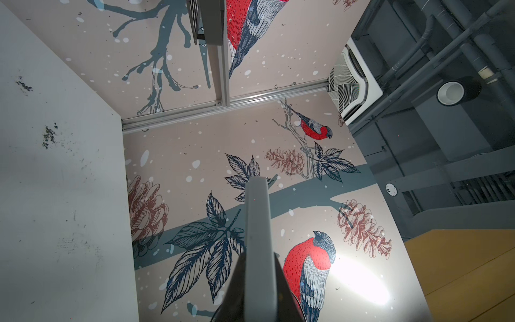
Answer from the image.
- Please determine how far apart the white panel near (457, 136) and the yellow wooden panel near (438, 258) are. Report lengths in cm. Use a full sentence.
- The vector from the white panel near (457, 136) to the yellow wooden panel near (438, 258) has a length of 103.9 cm.
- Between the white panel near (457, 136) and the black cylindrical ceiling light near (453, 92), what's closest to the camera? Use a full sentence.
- In the depth comparison of the white panel near (457, 136) and the black cylindrical ceiling light near (453, 92), the closer one is the black cylindrical ceiling light.
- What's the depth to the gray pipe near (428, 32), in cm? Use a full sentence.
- In this image, the depth of the gray pipe near (428, 32) is roughly 149.5 cm.
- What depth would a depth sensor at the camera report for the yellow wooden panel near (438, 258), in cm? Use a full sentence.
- The z-distance from the camera to the yellow wooden panel near (438, 258) is 113.0 cm.
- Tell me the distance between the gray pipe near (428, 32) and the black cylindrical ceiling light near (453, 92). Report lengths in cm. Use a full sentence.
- Measured point to point, the gray pipe near (428, 32) and the black cylindrical ceiling light near (453, 92) are 58.6 cm apart.
